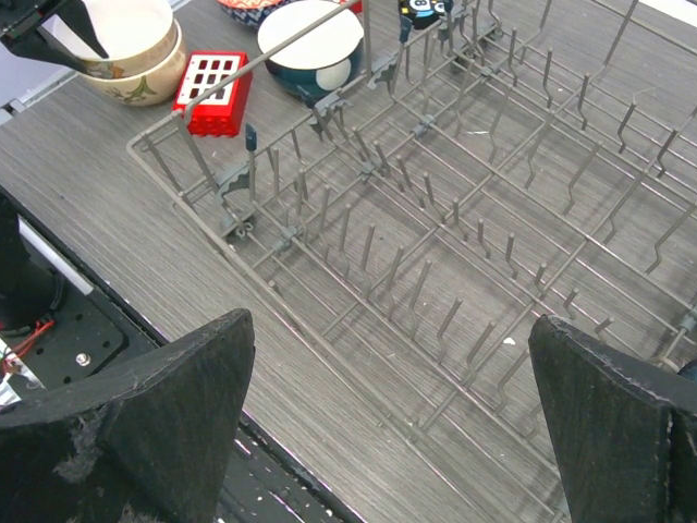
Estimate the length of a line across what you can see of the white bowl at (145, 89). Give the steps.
Real span ≈ 9.4 cm
Opposite edges: (109, 96), (186, 52)
Span in pixels = sqrt((186 - 109)^2 + (96 - 52)^2) = 89 px
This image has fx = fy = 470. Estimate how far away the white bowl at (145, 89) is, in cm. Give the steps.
Distance = focal length * real span / span in pixels = 470 * 9.4 / 89 = 49.6 cm
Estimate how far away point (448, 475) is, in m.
0.38
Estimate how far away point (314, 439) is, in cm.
38.7
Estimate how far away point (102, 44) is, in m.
0.46
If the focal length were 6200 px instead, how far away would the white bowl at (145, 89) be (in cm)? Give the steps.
Distance = focal length * real span / span in pixels = 6200 * 9.4 / 89 = 654.8 cm
